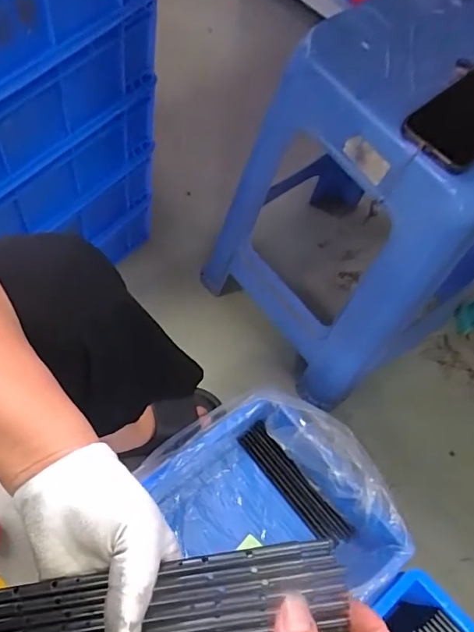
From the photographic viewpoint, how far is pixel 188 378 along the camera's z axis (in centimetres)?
51.2

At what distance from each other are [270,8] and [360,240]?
58.6 cm

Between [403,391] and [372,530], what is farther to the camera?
[403,391]

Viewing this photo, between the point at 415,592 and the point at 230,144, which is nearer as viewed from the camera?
the point at 415,592

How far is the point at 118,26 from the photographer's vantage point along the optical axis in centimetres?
59.6

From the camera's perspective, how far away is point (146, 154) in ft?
2.62

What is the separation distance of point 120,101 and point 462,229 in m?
0.43

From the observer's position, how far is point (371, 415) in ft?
2.80

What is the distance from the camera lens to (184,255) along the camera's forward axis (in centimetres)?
91.6

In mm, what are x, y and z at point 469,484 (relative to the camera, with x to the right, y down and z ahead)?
(389, 299, 820)

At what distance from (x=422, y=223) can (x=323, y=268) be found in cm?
44.8

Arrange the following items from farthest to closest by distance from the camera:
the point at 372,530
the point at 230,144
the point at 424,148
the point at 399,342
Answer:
the point at 230,144 > the point at 399,342 > the point at 372,530 > the point at 424,148

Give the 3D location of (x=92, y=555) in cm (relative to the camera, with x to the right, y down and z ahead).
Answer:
(-7.9, 13.2, 23.0)

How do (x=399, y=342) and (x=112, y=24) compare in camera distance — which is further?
(x=399, y=342)

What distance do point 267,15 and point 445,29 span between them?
0.70 meters

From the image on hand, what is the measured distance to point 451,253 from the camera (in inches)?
21.72

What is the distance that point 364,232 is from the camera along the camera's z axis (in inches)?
38.46

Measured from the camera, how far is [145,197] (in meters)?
0.85

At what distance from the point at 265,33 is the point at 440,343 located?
817mm

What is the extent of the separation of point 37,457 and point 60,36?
0.47m

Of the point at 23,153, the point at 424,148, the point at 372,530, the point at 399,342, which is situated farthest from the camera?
the point at 399,342

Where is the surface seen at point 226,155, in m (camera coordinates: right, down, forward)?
(-0.034, -0.300, 1.070)

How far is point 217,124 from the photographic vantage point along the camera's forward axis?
108.9cm
